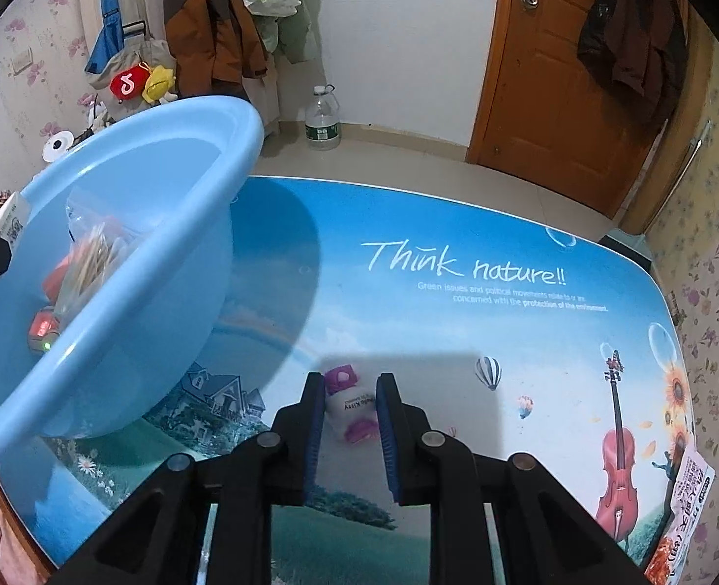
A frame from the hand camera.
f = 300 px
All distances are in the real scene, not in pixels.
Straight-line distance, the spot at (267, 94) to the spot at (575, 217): 1615 mm.
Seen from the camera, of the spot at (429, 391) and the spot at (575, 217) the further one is the spot at (575, 217).
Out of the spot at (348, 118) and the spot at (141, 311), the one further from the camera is the spot at (348, 118).
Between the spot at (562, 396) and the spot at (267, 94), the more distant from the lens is the spot at (267, 94).
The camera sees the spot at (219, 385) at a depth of 140 mm.
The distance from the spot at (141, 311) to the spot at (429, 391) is 130 mm.
